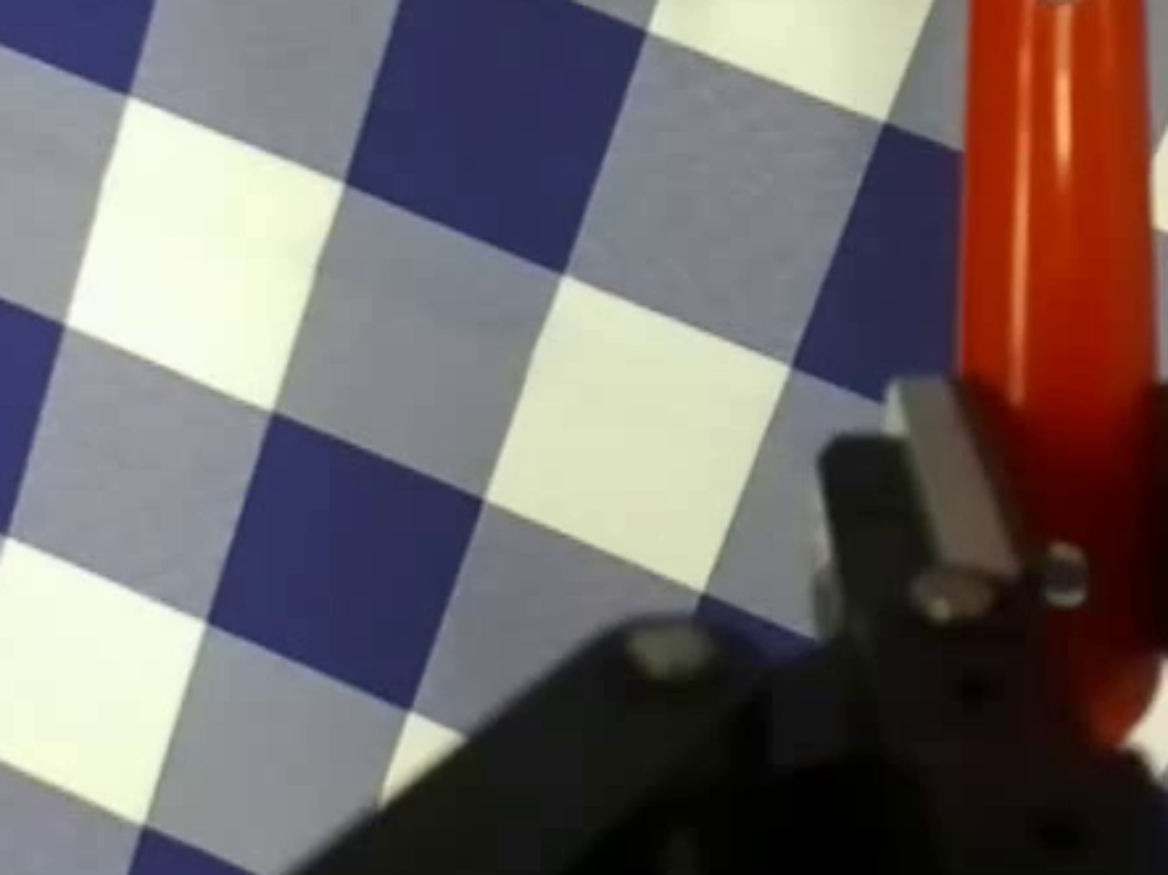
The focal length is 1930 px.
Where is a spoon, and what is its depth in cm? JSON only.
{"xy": [1058, 114], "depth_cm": 16.9}
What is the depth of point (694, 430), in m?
0.324
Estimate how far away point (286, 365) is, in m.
0.337
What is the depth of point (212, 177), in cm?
33.2
